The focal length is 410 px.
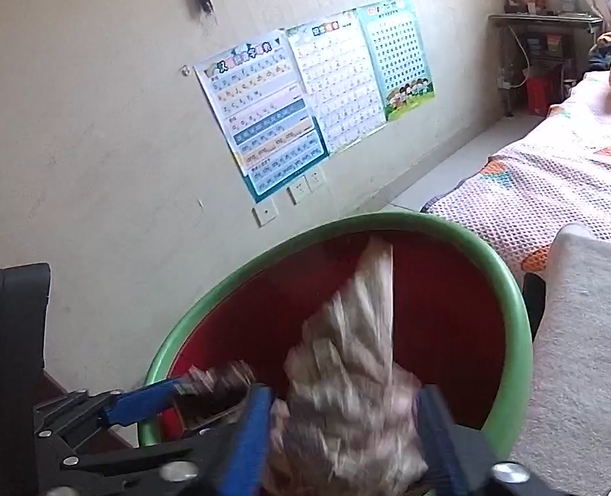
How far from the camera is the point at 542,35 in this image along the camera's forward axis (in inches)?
82.95

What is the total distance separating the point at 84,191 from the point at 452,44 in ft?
6.422

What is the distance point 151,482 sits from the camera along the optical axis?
71mm

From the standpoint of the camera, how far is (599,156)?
0.942 metres

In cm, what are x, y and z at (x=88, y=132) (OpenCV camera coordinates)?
(-67.7, -37.6, 109.5)

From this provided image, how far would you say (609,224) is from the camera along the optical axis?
0.727 m

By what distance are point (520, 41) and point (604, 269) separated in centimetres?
269.4

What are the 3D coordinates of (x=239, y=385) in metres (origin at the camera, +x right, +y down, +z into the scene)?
(-0.037, 0.073, 0.207)

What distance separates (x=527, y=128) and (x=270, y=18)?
1.743m

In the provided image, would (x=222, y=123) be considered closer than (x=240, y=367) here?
No

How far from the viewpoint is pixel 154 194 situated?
129.0 cm

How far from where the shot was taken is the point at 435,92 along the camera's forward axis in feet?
6.501

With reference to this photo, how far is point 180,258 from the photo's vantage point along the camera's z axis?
1.408 meters

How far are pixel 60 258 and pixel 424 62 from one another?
1848 mm

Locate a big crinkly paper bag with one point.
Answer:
(355, 328)

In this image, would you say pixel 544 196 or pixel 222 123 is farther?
pixel 222 123

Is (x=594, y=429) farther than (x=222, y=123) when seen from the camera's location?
No

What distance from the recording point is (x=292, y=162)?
1588 millimetres

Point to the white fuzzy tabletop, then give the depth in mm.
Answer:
[604,380], 190 mm
